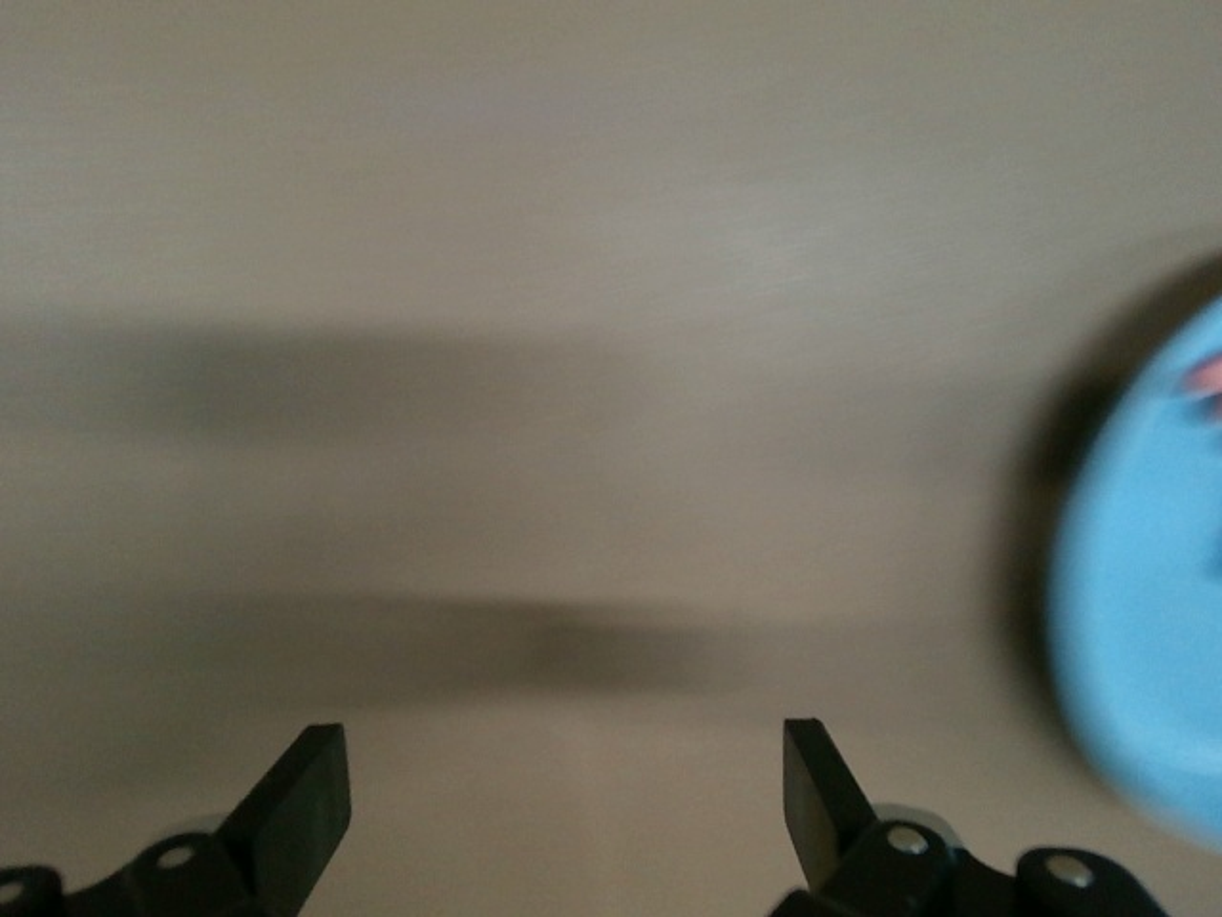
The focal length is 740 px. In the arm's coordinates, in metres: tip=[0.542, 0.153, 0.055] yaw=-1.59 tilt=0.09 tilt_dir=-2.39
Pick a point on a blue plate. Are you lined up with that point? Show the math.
Blue plate: pixel (1135, 602)
Going straight down, the gripper lands at: (564, 623)
Error right in the picture ~ 0.176 m
Error up in the picture ~ 0.002 m
Picture right, in the arm's axes = (cos(yaw), sin(yaw)) = (cos(-1.59), sin(-1.59)) = (-0.019, -1.000)
Picture up, in the arm's axes = (-sin(yaw), cos(yaw)) = (1.000, -0.019)
Move = error right * picture right + error up * picture up = 0.176 * (-0.019, -1.000) + 0.002 * (1.000, -0.019) = (-0.001, -0.176) m
Target = tip + move = (0.542, 0.153) + (-0.001, -0.176) = (0.541, -0.023) m
Length of the move = sqrt((-0.001)**2 + (-0.176)**2) = 0.176 m
Lined up (within 0.02 m)? 0.176 >= 0.02, so no
